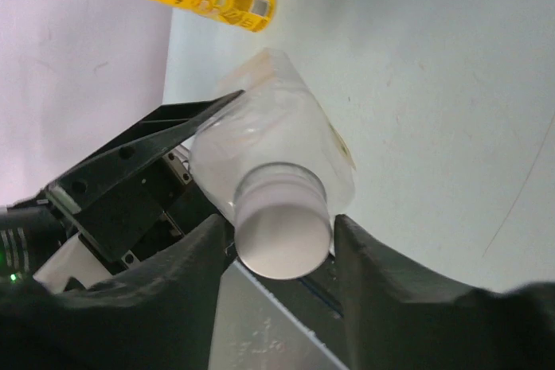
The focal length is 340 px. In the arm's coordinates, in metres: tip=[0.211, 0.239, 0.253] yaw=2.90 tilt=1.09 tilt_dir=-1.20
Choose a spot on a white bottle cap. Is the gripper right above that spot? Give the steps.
White bottle cap: at (283, 226)
Where the gripper would land: (476, 184)
Error right in the image ~ 0.014 m (measured in the arm's xy plane; from this camera angle, the point appears left of the landing spot)
Error up in the image ~ 0.001 m
Image right, in the arm's axes = (cos(yaw), sin(yaw)) = (cos(2.90), sin(2.90)) = (-0.971, 0.239)
Image up, in the arm's axes = (-sin(yaw), cos(yaw)) = (-0.239, -0.971)
Move = error right * image right + error up * image up = 0.014 * (-0.971, 0.239) + 0.001 * (-0.239, -0.971) = (-0.014, 0.002) m
Target = tip + move = (0.211, 0.239) + (-0.014, 0.002) = (0.197, 0.241) m
Length of the move = sqrt((-0.014)**2 + 0.002**2) = 0.014 m
Lined up (within 0.02 m)? 0.014 < 0.02, so yes
